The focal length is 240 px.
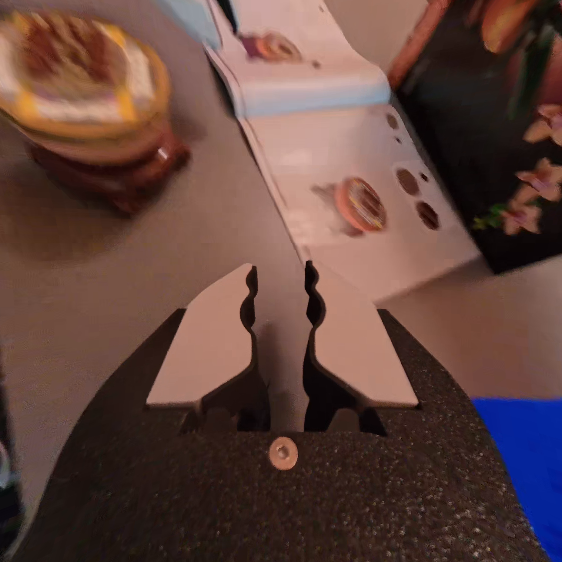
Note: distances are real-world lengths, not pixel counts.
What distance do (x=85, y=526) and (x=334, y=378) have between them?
5.6 cm

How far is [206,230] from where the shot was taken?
0.181 meters

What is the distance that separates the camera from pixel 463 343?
200 millimetres

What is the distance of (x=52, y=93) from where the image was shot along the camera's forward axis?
116 mm

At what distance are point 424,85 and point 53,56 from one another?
11.93 inches

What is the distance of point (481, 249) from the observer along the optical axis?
0.236 metres

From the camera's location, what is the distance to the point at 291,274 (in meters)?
0.185

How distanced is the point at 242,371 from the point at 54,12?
339 millimetres

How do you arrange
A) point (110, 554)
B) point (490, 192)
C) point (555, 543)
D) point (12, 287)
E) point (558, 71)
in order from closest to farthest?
point (110, 554) → point (555, 543) → point (12, 287) → point (558, 71) → point (490, 192)

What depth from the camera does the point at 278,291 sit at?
0.179m

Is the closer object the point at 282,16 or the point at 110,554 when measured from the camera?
the point at 110,554

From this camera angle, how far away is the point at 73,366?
0.138 metres

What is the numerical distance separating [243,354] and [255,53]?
1.009ft

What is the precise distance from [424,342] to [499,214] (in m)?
0.137

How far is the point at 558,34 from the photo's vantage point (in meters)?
0.162

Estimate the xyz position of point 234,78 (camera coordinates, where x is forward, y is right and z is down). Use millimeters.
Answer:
(217, -40, -176)

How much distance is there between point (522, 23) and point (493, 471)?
0.289 m

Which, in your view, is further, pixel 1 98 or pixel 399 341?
pixel 1 98

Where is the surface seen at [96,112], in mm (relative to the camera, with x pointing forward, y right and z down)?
(119, -87, -80)

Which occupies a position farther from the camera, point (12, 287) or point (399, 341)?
point (12, 287)

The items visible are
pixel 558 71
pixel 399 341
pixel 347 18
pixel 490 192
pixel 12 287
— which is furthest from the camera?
pixel 347 18

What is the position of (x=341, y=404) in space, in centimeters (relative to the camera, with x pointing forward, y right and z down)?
(6.6, 1.7, 3.4)

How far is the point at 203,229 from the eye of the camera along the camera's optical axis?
181mm
